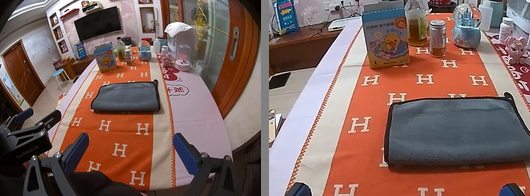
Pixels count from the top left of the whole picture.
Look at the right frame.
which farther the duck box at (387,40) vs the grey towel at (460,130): The duck box
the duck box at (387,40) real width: 0.123 m
